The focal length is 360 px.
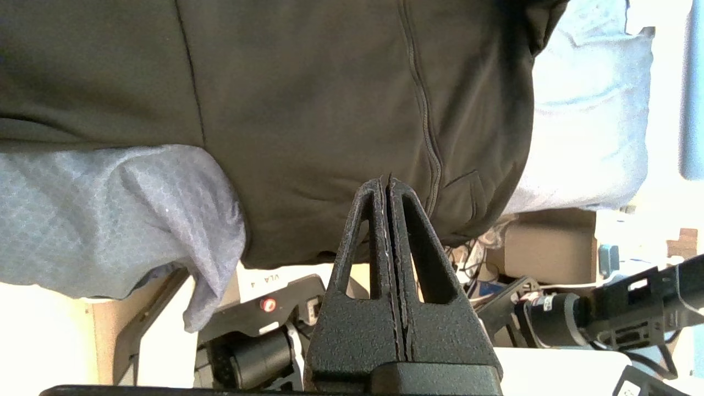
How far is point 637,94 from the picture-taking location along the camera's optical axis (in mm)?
1005

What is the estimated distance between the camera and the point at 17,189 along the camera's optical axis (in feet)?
0.716

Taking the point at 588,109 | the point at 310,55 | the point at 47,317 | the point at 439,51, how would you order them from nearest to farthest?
the point at 310,55
the point at 439,51
the point at 47,317
the point at 588,109

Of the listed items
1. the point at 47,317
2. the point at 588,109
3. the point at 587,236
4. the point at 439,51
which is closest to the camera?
the point at 439,51

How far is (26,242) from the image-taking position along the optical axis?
234 mm

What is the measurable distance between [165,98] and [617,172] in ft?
3.677

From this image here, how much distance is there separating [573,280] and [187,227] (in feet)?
4.214

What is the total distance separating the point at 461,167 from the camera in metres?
0.476

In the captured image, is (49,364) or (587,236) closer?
(49,364)

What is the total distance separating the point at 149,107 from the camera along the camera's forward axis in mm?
224

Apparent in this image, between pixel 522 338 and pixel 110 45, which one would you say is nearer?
pixel 110 45

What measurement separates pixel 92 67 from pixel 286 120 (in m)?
0.128

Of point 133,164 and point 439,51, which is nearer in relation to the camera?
point 133,164

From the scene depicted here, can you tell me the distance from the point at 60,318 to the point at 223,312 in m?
0.280

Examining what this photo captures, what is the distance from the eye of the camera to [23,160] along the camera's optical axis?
212 mm

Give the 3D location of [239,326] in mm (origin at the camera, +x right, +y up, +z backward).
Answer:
(-200, -218, -631)

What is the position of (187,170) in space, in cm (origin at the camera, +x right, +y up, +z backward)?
(-11.9, 2.4, -25.9)

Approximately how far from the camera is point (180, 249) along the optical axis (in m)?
0.291

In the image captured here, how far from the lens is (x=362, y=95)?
0.347 meters

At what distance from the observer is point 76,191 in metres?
0.217

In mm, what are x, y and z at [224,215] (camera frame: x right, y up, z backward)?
(-107, -10, -299)

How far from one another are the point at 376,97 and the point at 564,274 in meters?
1.145

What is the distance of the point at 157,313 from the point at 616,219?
1280mm
